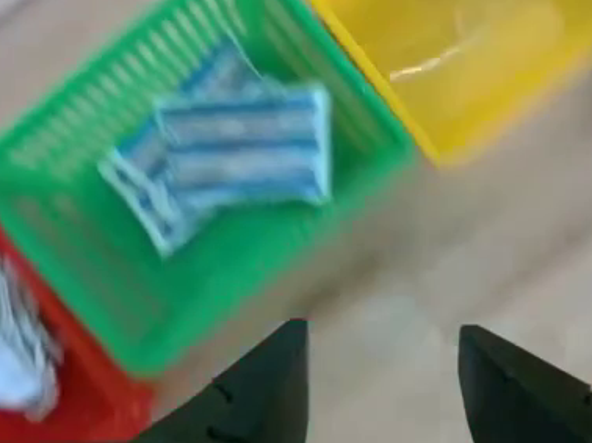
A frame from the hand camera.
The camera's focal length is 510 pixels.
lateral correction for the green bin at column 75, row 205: left
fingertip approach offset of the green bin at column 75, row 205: 5.6 inches
